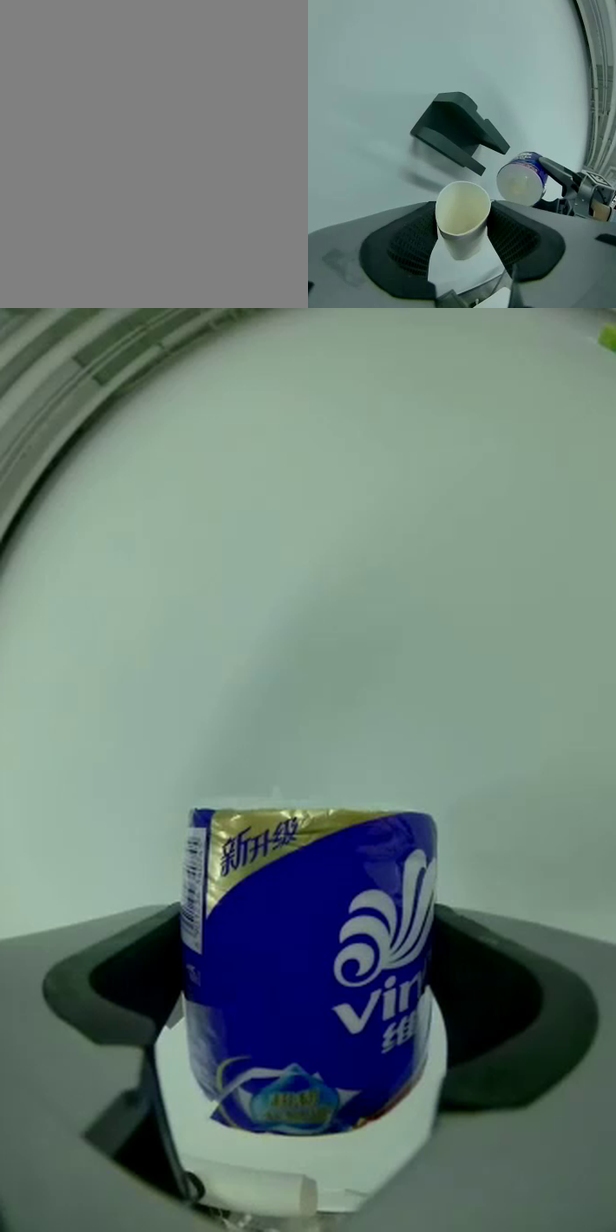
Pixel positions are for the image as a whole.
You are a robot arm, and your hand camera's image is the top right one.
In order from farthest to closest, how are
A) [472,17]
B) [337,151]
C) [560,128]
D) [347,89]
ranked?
1. [560,128]
2. [472,17]
3. [337,151]
4. [347,89]

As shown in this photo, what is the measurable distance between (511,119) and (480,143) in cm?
14.2

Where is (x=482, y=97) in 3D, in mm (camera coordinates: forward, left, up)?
(301, -52, 138)

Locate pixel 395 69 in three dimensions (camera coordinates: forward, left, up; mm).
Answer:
(182, 116, 143)

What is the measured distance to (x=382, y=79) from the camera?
0.178 meters

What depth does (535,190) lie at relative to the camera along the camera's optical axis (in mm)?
240

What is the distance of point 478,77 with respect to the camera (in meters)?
0.275

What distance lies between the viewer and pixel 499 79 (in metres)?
0.310

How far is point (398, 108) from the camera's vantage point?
21.1cm

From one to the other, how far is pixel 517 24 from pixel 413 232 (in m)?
0.531

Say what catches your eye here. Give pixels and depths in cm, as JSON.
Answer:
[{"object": "empty cardboard tube", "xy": [463, 215], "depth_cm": 11.6}]

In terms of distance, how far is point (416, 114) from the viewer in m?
0.233

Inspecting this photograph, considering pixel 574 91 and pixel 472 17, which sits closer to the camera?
pixel 472 17

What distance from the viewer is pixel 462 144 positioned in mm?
317

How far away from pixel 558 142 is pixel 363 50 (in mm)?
991

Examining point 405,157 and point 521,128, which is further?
point 521,128

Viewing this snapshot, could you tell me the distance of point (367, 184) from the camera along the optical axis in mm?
224

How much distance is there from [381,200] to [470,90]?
0.315m
